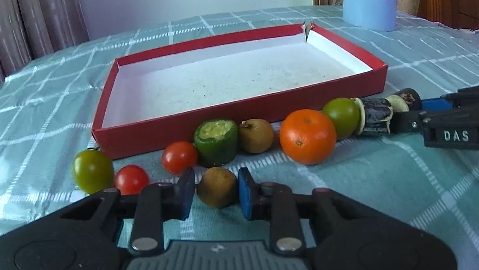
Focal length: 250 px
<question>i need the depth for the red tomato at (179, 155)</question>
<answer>approximately 17.7 cm</answer>
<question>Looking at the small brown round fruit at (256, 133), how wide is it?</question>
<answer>approximately 2.8 cm</answer>
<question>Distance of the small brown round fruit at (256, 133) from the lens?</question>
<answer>approximately 18.6 cm</answer>
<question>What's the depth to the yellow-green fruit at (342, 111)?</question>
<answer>approximately 18.4 cm</answer>
